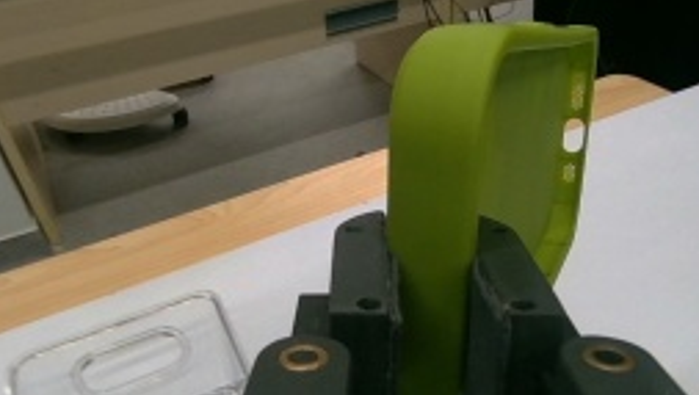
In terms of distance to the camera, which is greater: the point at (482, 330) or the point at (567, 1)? point at (567, 1)
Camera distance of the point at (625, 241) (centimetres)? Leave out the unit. 42.4
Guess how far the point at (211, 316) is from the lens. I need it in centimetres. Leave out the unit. 39.5
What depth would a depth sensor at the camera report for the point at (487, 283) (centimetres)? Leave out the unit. 8.4
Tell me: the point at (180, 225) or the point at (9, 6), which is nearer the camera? point at (180, 225)
